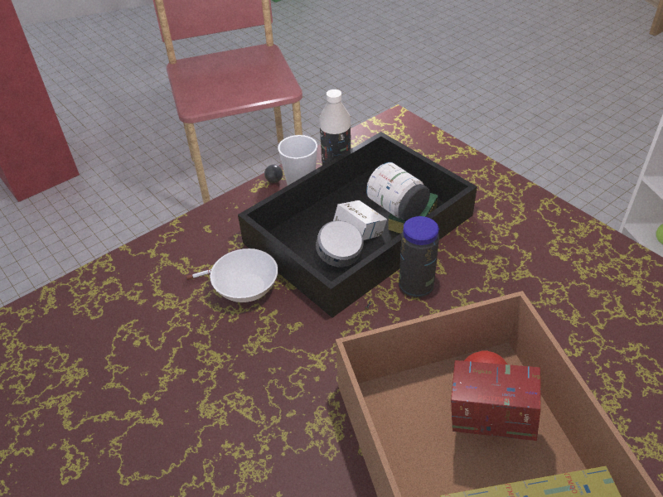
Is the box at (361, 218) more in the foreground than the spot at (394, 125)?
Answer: Yes.
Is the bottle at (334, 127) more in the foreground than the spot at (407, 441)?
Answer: No.
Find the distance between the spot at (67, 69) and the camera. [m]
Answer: Around 3.40 m.
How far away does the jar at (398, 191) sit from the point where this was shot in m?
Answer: Around 1.19 m.
